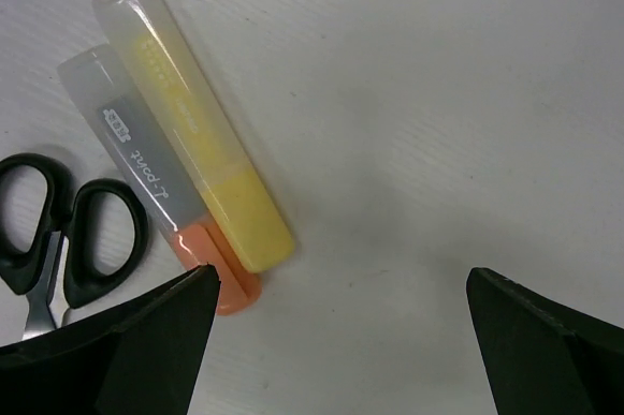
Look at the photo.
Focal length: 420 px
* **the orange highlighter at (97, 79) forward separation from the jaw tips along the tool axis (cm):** 5.9
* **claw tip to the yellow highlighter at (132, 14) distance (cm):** 12.2
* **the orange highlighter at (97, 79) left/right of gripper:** left
